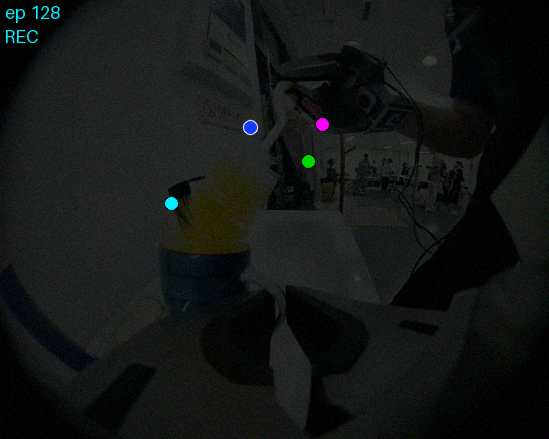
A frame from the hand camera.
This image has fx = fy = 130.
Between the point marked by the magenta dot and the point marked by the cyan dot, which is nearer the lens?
The point marked by the magenta dot

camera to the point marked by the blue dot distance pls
57.2 cm

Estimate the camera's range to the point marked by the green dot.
122.2 cm

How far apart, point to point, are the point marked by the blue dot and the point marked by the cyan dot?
54.4 cm

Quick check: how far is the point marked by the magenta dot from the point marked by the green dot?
119.2 cm

